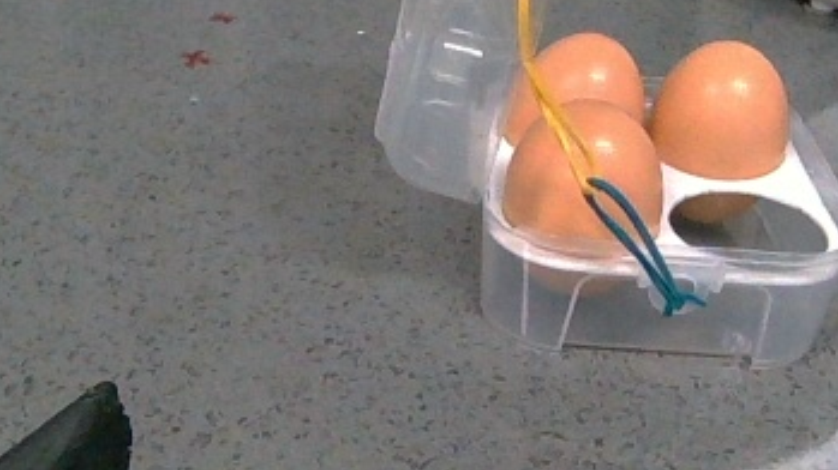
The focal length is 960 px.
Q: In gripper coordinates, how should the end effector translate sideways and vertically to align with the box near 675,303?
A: right 4.9 cm / down 6.2 cm
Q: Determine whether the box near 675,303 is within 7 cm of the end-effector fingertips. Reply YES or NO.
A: NO
